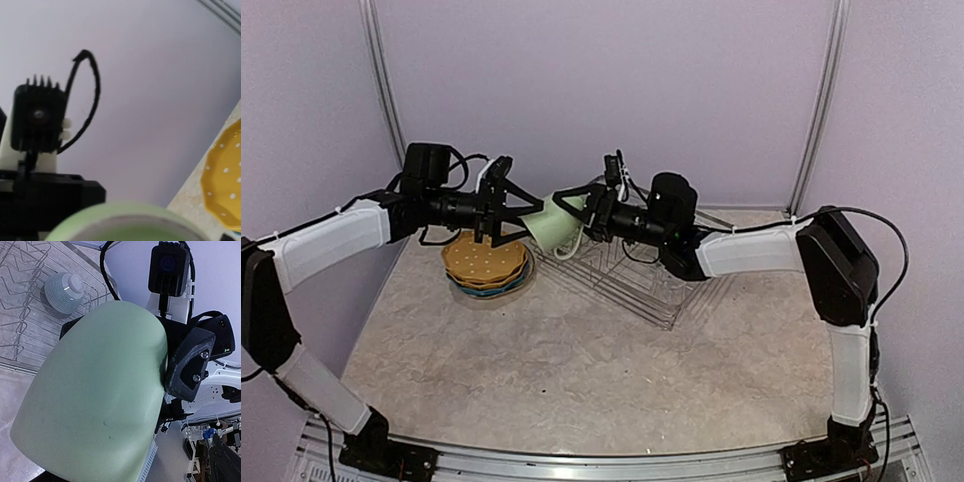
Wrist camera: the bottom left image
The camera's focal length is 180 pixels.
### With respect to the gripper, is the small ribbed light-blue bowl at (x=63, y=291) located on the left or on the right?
Left.

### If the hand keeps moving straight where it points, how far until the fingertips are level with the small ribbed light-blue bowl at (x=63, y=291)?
31.2 centimetres.

